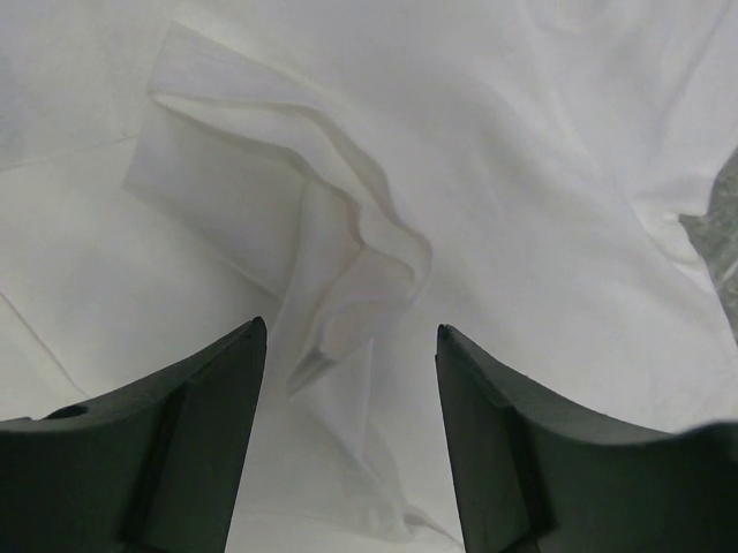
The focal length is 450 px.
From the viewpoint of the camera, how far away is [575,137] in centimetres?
21.2

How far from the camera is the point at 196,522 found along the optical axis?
9.2 cm

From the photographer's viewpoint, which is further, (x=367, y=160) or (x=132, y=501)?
(x=367, y=160)

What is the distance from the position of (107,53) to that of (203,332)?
103mm

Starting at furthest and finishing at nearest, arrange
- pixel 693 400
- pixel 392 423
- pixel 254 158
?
pixel 693 400 → pixel 392 423 → pixel 254 158

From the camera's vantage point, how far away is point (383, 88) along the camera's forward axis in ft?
0.574

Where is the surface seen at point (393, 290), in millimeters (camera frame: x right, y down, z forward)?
(12, 5, 202)

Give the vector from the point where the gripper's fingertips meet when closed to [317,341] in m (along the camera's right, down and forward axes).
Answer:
(-0.016, 0.010, 0.050)

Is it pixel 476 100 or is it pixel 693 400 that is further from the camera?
pixel 693 400

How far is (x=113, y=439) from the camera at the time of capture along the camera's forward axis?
0.205ft

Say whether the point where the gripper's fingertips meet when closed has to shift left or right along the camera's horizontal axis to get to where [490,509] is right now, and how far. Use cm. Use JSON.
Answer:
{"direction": "right", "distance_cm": 2.9}

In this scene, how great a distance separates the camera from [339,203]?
0.184 metres

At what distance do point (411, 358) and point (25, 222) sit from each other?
0.535 ft

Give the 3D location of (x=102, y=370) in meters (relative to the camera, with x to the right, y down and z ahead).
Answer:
(-0.102, 0.035, 0.172)

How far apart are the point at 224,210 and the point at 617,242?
0.202 m

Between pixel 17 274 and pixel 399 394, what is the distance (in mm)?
164

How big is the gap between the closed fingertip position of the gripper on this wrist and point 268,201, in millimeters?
63

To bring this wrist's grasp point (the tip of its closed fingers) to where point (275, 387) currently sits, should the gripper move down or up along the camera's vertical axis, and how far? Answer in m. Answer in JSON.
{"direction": "down", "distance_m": 0.030}

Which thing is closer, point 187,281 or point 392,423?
point 187,281

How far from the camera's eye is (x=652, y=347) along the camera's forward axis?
0.279 m

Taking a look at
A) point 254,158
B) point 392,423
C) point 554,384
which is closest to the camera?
point 254,158

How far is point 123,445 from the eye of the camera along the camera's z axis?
6.5cm

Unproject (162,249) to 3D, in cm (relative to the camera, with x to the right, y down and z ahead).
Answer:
(-7.6, -1.1, 16.6)

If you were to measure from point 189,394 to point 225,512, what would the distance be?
4.2 cm

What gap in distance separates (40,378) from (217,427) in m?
0.106

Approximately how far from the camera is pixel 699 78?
0.226 m

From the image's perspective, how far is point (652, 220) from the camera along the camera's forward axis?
245 mm
